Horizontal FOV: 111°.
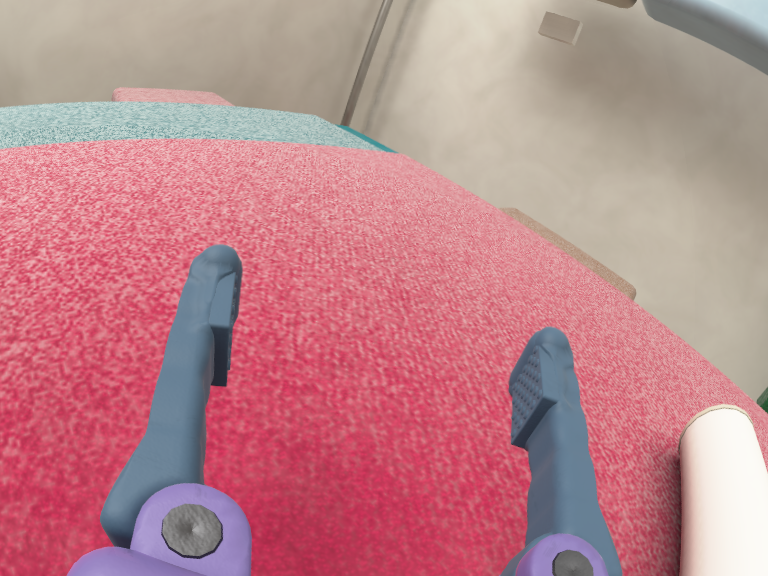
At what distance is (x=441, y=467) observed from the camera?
0.195 metres

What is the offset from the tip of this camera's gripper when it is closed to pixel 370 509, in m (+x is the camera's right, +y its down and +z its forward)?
(-0.007, 0.090, 0.027)

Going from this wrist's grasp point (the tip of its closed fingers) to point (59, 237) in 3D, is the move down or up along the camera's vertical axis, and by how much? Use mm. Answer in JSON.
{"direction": "up", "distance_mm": 51}

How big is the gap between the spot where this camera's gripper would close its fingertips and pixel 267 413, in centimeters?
9.6

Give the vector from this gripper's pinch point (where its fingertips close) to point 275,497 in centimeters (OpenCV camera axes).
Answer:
(-4.8, 8.0, 1.7)

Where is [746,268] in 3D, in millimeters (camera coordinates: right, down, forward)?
(1648, -89, 1269)

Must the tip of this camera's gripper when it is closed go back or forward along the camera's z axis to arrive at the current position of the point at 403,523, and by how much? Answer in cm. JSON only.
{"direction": "forward", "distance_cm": 2.5}

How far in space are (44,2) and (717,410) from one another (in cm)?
229.9

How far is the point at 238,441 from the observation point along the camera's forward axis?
0.555ft

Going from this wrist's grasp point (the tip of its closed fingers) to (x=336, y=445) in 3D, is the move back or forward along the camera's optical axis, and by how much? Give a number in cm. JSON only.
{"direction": "forward", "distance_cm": 5.2}

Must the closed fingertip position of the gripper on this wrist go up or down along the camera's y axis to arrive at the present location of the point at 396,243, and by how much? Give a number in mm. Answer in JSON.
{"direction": "up", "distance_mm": 59}

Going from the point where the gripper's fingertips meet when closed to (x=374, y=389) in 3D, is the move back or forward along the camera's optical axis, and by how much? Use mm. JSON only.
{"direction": "forward", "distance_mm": 95}

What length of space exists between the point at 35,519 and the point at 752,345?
2214 mm

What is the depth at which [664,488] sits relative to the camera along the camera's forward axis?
8.71 inches

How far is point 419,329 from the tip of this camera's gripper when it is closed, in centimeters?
16.6

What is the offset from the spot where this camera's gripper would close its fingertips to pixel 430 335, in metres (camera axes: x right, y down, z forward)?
(0.034, 0.024, 0.161)

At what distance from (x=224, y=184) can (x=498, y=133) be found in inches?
78.60

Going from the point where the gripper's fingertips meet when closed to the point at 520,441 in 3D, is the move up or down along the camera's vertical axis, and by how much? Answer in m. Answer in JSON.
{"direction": "down", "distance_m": 0.035}

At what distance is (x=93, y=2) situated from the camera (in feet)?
3.622

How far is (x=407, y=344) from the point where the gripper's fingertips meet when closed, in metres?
0.146
